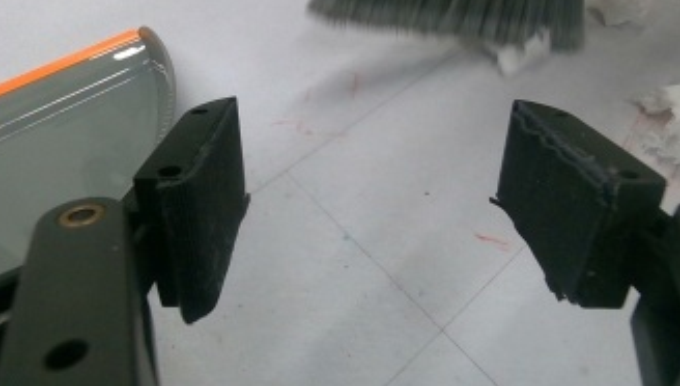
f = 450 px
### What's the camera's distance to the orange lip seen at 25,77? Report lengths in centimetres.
23.3 centimetres

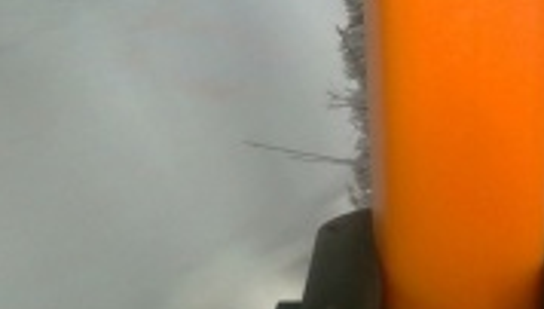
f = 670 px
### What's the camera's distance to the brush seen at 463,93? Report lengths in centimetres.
8.0 centimetres

